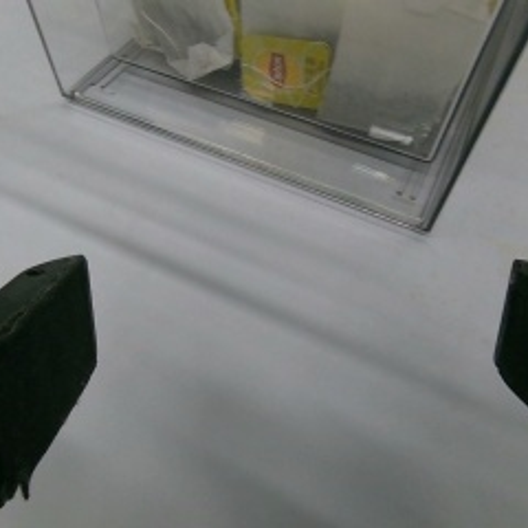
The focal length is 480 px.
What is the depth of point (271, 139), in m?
0.186
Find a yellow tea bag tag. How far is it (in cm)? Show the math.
Position in the image: (289, 67)
Endpoints: (241, 62), (324, 77)
Size in the image = √((324 − 241)² + (77 − 62)²) = 84 px
Actual size ≈ 3.1 cm
Depth = focal length × actual size / size in the image = 480 × 3.1 / 84 = 17.7 cm
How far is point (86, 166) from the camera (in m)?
0.179
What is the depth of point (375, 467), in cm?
12.0
